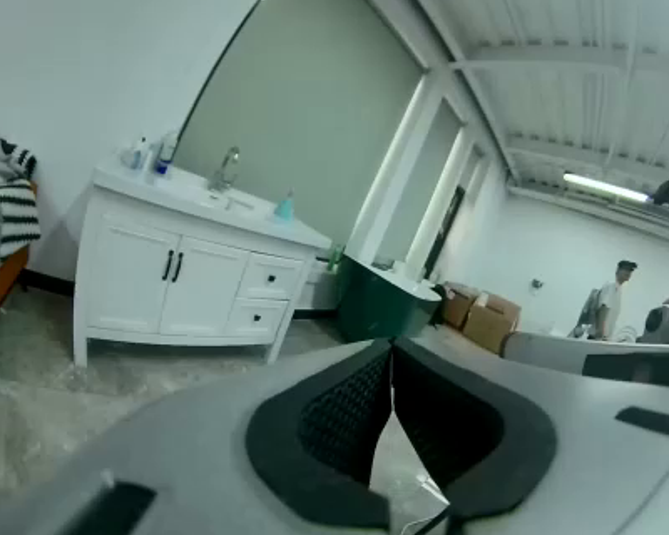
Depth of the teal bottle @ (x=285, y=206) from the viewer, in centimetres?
~149.9 cm
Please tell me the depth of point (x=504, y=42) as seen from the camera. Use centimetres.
~134.2 cm
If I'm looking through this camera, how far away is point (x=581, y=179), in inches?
~89.7 in
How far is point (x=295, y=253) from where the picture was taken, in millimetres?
~1241 mm
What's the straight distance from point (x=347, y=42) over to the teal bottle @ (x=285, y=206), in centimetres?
~132.0 cm
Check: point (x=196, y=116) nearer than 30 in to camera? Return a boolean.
false
